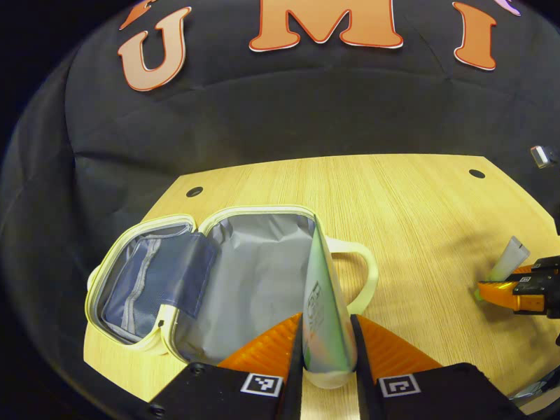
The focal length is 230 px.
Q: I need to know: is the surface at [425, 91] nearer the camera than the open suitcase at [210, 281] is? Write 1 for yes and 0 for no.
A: 0
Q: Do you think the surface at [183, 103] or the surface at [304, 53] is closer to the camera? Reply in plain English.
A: That would be the surface at [304, 53].
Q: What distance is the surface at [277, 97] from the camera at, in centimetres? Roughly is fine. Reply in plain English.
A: That's 53 cm.
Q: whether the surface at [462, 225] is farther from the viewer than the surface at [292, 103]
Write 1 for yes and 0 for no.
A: 0
